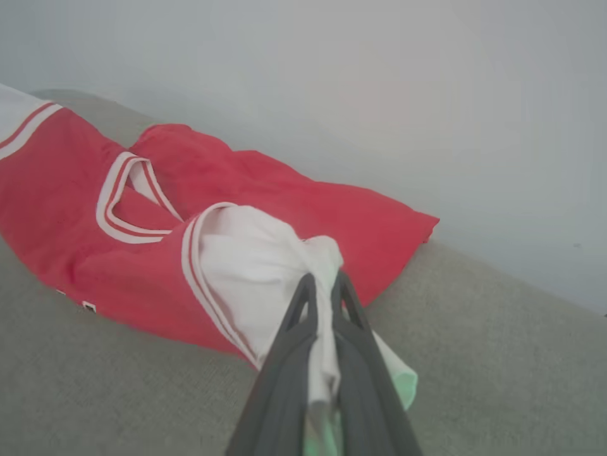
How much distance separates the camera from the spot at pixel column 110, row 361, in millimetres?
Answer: 234
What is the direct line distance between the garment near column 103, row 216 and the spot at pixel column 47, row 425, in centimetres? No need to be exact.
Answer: 16
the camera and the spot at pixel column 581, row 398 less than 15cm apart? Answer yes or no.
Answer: no
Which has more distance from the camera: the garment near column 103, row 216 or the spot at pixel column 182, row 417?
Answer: garment near column 103, row 216
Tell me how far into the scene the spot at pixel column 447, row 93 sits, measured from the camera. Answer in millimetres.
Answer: 343
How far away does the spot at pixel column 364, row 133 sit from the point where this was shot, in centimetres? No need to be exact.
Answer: 43
